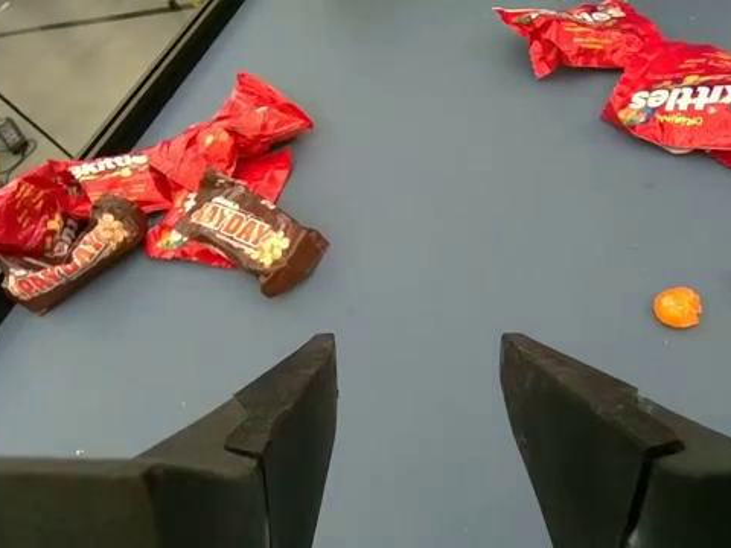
- Depth of the spot at 12,156 from the viewer in m? A rough figure will do.
= 2.37
- For this image, determine the depth of the spot at 203,402. Measure in m. A rough figure will do.
= 0.22
- What's the camera depth reading for the spot at 690,477 in m? A rough figure will do.
= 0.05
